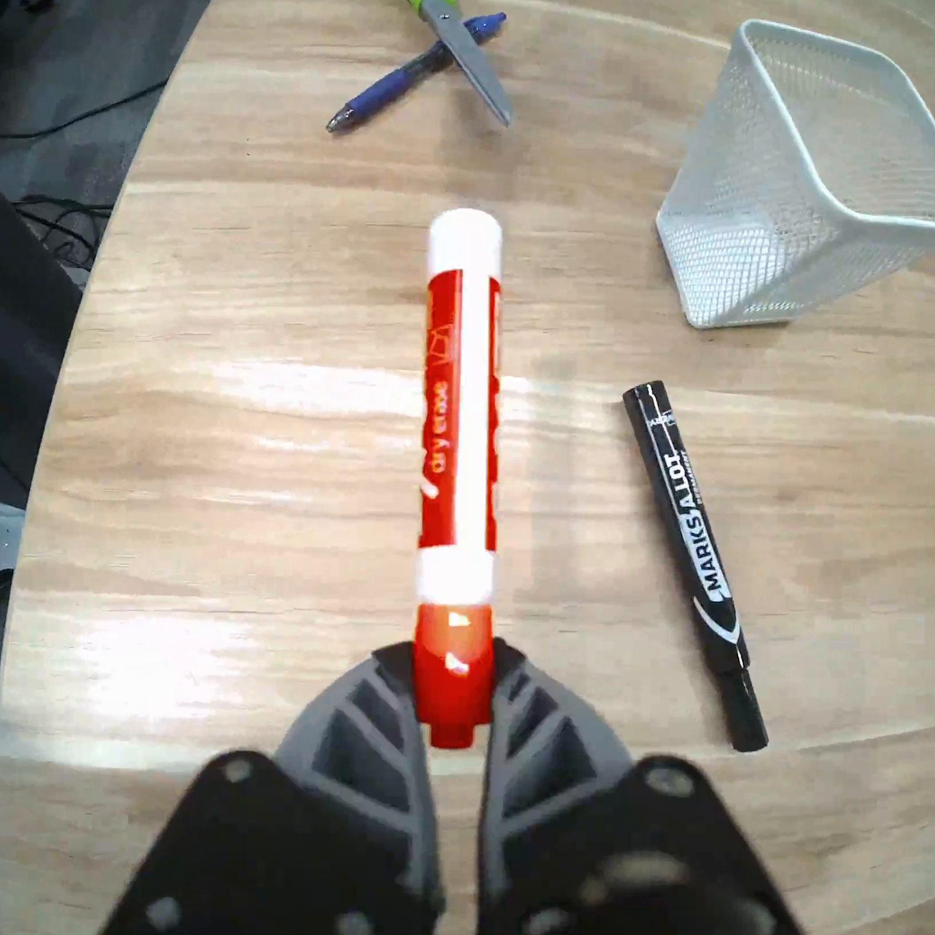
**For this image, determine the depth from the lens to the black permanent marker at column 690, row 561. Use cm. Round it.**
About 23 centimetres.

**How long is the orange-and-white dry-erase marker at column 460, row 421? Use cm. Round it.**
It measures roughly 12 centimetres.

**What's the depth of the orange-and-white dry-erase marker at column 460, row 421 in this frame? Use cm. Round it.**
11 centimetres from the camera.

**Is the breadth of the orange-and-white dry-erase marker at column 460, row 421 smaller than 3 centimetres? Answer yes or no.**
yes

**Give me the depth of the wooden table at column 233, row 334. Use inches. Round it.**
I'd estimate 9 inches.

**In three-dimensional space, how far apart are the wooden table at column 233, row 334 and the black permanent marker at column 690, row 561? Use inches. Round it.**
My estimate is 9 inches.

